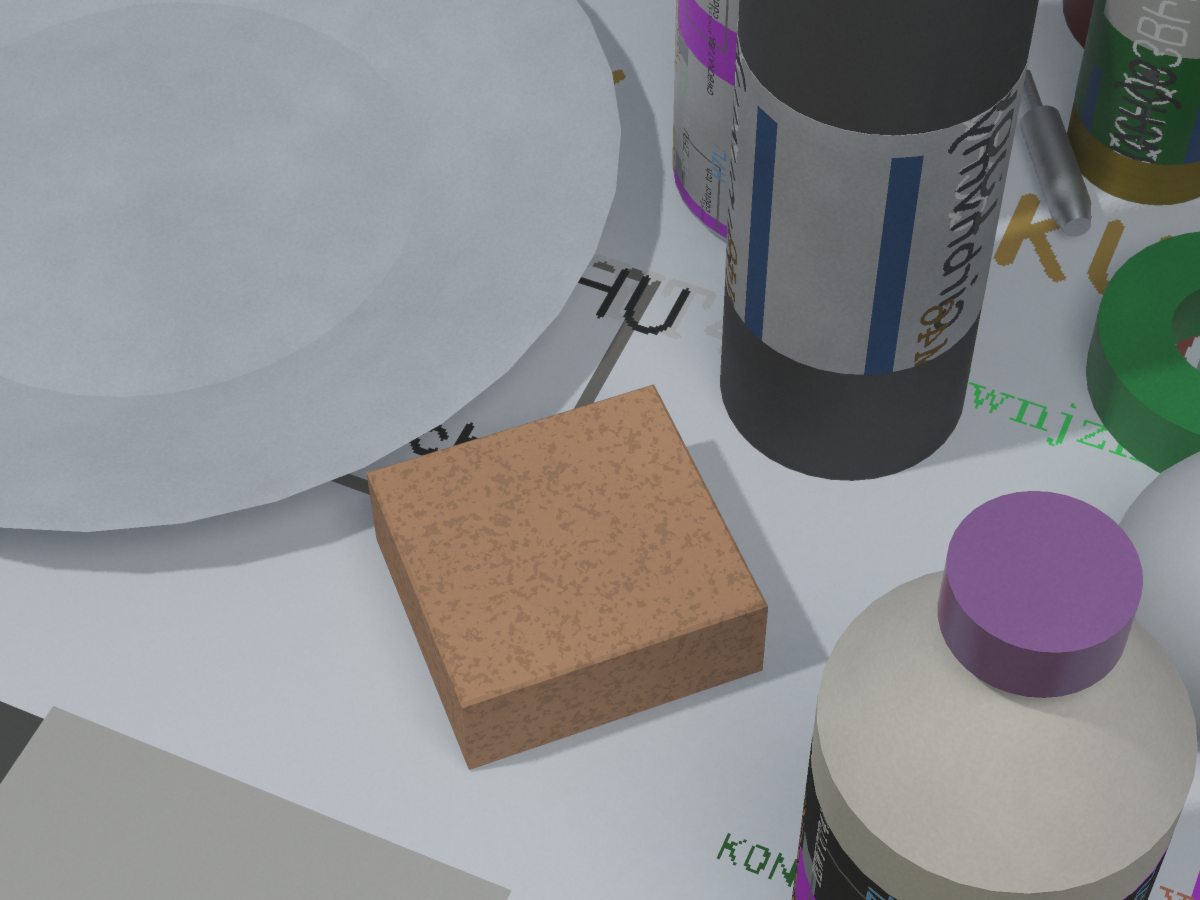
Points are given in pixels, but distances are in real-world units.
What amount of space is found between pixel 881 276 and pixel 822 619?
83 millimetres

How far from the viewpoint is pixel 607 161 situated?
1.934 feet

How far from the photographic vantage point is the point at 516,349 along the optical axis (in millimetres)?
553

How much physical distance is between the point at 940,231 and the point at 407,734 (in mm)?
159

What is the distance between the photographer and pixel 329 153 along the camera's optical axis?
61.6cm

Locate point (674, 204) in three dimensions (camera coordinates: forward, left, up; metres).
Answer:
(0.609, -0.019, 0.064)

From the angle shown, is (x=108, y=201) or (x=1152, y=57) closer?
(x=1152, y=57)

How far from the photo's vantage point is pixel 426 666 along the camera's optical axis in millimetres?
524

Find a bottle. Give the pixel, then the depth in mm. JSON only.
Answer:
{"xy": [1000, 724], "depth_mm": 366}

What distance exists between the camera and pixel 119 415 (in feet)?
1.837

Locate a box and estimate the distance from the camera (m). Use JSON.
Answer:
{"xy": [566, 574], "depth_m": 0.506}

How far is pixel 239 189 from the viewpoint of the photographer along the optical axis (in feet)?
1.995

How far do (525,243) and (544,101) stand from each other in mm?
50

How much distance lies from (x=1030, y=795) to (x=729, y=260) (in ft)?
0.625

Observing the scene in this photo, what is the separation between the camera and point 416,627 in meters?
0.521

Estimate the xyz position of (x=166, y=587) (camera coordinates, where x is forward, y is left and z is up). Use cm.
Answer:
(53.8, 10.0, -3.2)

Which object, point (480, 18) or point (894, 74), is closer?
point (894, 74)

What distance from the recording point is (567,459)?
52.4 cm

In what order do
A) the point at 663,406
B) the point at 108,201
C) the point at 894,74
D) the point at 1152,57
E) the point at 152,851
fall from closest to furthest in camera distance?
1. the point at 894,74
2. the point at 152,851
3. the point at 663,406
4. the point at 1152,57
5. the point at 108,201
